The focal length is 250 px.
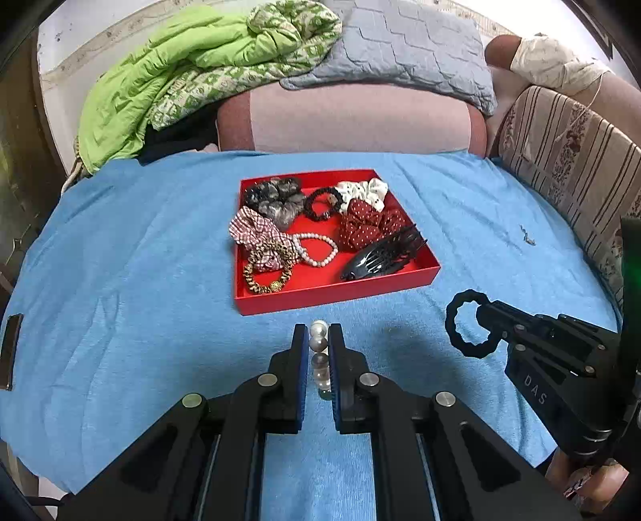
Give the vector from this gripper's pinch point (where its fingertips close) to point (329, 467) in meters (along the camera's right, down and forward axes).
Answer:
(0.009, 0.132, 0.026)

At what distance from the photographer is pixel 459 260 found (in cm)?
32.2

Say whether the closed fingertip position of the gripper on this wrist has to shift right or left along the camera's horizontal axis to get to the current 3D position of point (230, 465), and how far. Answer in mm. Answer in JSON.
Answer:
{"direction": "left", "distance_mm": 20}

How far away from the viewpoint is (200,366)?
0.702 feet

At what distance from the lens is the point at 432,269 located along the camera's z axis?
0.269m

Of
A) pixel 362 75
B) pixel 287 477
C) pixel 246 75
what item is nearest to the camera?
pixel 287 477

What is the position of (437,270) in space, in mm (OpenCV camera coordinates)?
(142, 3, 273)

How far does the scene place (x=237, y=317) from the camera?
0.840 ft

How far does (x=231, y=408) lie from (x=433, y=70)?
2.558 feet

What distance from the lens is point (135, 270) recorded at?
11.25 inches

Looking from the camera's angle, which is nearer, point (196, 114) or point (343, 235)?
point (343, 235)

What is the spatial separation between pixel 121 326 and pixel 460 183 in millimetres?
670

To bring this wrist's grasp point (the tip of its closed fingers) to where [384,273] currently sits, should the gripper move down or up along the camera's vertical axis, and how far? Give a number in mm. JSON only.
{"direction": "up", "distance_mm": 29}

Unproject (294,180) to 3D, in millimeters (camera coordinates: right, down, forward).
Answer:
(-37, -131, 352)

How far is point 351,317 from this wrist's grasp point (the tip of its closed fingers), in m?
0.138

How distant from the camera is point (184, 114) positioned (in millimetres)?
476

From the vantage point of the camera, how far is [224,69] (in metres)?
0.428

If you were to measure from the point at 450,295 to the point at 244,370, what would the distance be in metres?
0.256

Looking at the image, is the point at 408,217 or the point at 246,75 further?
the point at 246,75

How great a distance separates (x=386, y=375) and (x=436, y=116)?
0.668 m

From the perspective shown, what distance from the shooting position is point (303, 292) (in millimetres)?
248

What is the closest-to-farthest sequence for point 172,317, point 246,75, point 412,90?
1. point 172,317
2. point 246,75
3. point 412,90

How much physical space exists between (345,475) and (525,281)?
0.373 meters

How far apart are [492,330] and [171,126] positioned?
761 millimetres

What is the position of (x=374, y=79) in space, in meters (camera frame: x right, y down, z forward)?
(0.144, -0.489, 0.491)

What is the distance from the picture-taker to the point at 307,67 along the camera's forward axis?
454 mm

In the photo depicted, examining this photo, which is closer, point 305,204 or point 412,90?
point 305,204
